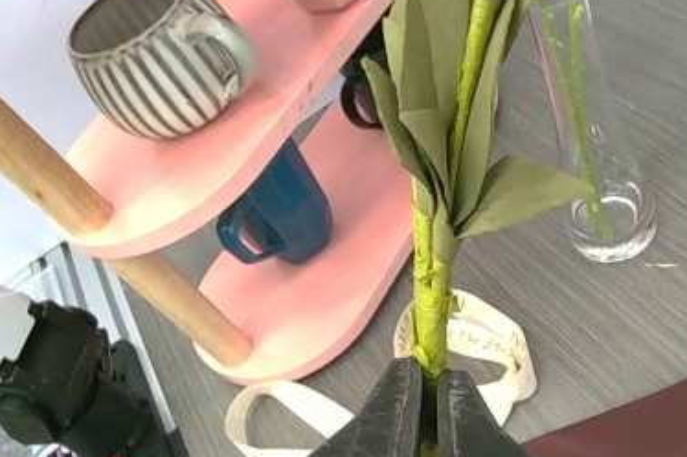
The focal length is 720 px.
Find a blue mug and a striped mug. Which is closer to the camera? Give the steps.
Blue mug: at (281, 219), depth ≈ 55.7 cm
Striped mug: at (164, 59), depth ≈ 41.8 cm
Comparison: 41.8 < 55.7
Closer: striped mug
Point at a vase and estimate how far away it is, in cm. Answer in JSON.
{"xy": [612, 222], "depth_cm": 52.8}
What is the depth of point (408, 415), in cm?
11.1
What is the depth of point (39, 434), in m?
0.51
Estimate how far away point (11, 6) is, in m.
0.66
